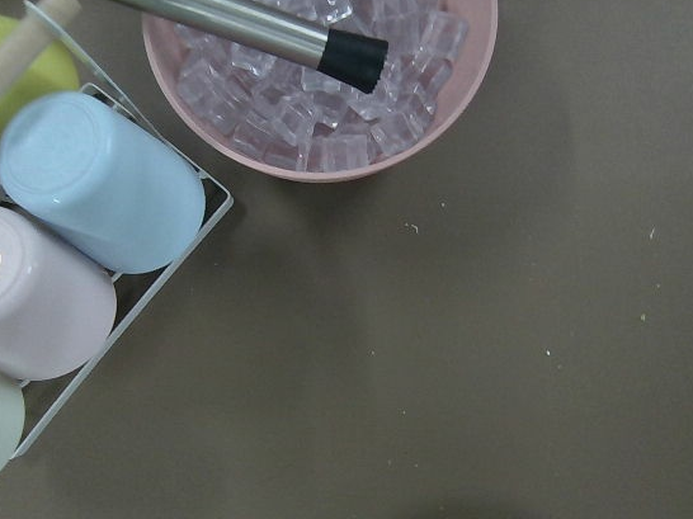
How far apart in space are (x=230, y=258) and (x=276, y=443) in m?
0.129

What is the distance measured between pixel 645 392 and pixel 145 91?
0.405 m

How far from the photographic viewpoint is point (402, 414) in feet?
1.290

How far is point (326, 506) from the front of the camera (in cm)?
38.4

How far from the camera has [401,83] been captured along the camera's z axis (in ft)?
1.233

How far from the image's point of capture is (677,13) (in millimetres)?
438

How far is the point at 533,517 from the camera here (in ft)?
1.266

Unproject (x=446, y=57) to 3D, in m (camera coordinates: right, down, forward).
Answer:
(0.062, -0.125, 0.372)

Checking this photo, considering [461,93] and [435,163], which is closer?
[461,93]

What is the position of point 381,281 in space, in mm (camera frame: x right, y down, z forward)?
(24, 15, 406)

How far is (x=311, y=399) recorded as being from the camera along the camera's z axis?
1.290 ft

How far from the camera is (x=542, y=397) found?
397 millimetres

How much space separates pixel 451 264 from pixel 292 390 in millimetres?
138

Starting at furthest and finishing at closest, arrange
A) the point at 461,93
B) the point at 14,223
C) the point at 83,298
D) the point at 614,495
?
the point at 614,495 > the point at 461,93 > the point at 83,298 > the point at 14,223

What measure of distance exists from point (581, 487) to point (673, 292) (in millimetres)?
147

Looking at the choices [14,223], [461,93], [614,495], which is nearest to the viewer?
[14,223]

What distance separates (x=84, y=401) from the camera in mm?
390

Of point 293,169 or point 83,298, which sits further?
point 293,169

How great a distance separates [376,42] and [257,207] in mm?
140

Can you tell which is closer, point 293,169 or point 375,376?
point 293,169

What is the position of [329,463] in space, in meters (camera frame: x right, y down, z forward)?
(-0.011, 0.136, 0.387)

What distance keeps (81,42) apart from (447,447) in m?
0.385

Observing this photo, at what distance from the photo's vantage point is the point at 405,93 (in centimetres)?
37.4
